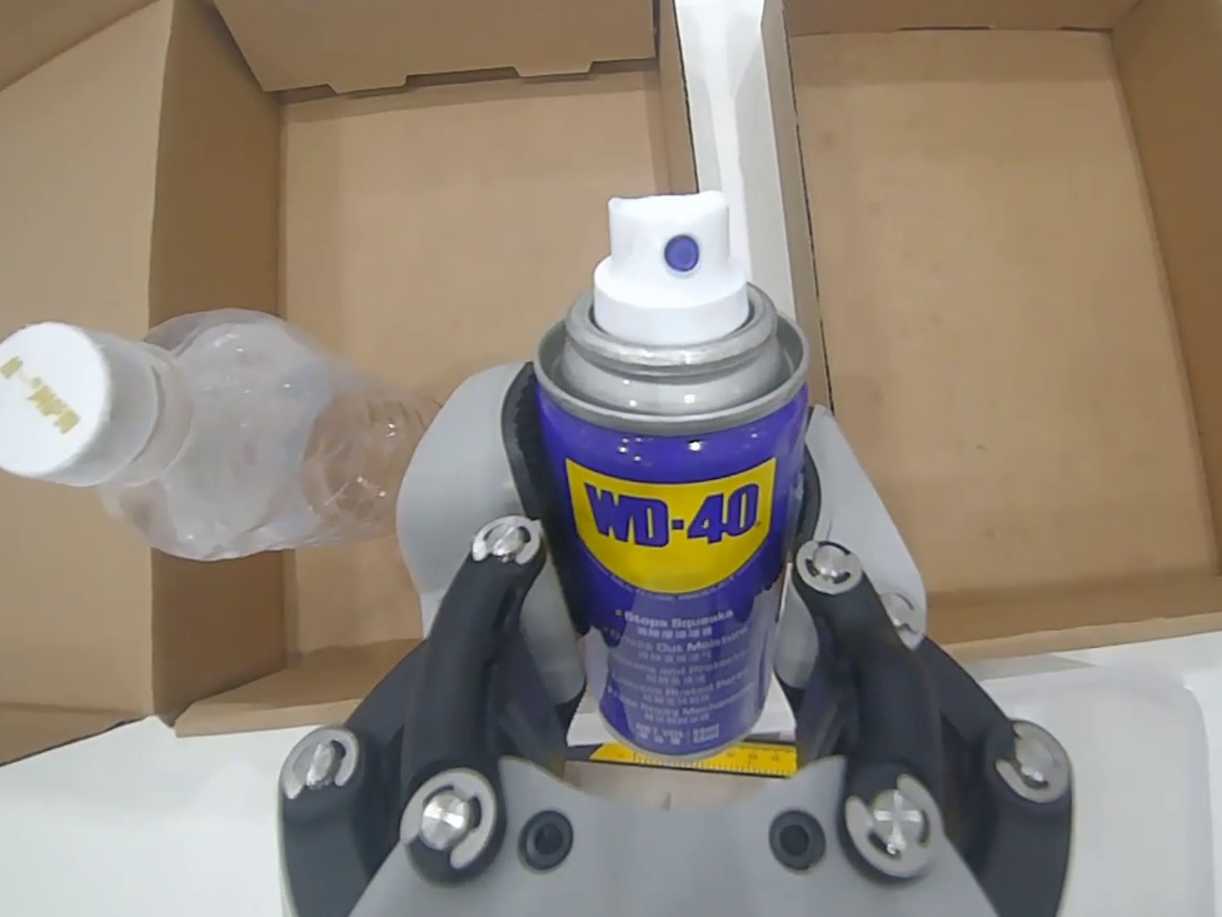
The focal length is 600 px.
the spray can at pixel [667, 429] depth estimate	9 cm
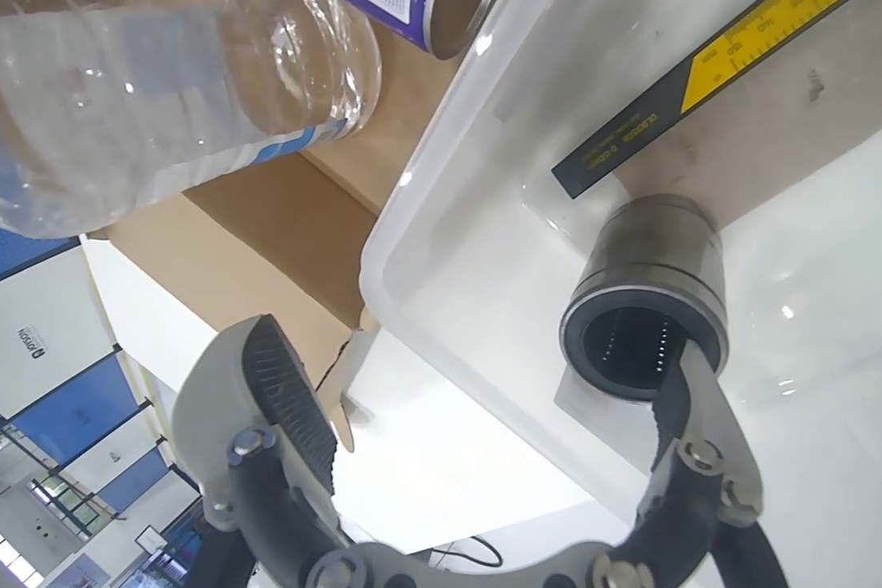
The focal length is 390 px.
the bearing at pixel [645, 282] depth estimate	11 cm
